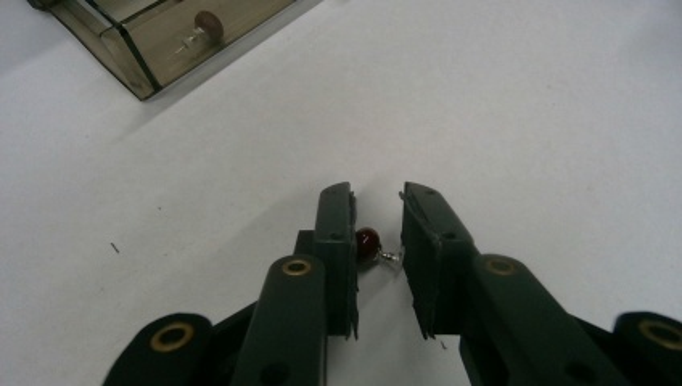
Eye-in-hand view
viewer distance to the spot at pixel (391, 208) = 11.8 centimetres.
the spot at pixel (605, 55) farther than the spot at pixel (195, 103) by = 2.8 centimetres.
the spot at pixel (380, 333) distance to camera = 10.2 centimetres.
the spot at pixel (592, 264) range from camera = 11.6 centimetres.
